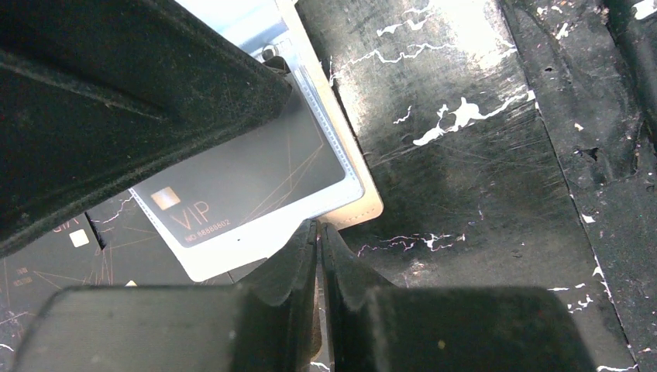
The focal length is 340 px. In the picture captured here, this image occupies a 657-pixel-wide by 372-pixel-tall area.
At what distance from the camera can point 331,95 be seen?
0.442 ft

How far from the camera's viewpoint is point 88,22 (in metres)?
0.062

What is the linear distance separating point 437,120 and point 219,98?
0.270 ft

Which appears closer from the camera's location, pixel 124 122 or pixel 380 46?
pixel 124 122

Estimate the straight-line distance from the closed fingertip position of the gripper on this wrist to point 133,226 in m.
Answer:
0.105

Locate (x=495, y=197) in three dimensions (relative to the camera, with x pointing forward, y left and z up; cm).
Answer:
(13.2, -6.9, -0.3)

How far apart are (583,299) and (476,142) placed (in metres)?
0.078

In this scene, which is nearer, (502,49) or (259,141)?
(502,49)

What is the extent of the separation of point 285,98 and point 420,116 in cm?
5.5

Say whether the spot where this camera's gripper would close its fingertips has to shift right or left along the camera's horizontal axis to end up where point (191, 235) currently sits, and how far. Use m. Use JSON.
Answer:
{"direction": "left", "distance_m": 0.062}

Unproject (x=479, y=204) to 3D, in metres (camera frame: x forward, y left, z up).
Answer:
(0.134, -0.063, -0.006)

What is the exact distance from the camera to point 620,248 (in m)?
0.127

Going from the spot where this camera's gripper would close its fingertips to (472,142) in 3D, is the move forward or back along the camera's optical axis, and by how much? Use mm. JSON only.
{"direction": "back", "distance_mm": 21}

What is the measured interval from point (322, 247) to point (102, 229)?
140mm

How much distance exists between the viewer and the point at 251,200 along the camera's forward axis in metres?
0.150

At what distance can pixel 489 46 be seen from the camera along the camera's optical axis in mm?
119

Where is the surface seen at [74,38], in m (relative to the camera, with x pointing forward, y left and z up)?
(0.061, 0.046, 0.028)

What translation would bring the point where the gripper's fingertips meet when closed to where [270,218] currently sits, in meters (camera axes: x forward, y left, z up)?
(0.002, 0.021, 0.005)

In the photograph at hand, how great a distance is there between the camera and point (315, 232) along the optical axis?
0.452 feet

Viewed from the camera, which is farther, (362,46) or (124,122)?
(362,46)

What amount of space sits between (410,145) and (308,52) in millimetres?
55

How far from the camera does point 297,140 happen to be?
0.138 meters

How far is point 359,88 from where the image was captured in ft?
0.438

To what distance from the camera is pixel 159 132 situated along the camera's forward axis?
0.082 m

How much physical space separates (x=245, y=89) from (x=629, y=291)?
0.161m
